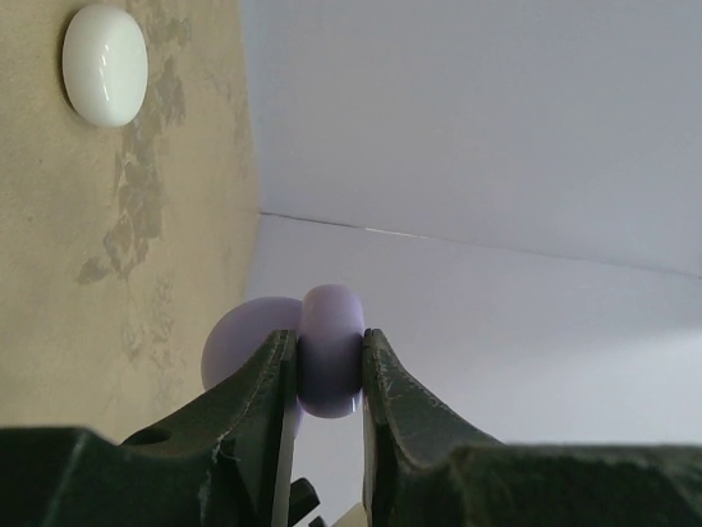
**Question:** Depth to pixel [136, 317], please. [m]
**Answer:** Approximately 0.33 metres.

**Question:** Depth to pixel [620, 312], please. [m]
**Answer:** Approximately 0.96 metres.

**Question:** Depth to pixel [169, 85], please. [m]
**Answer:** Approximately 0.32 metres.

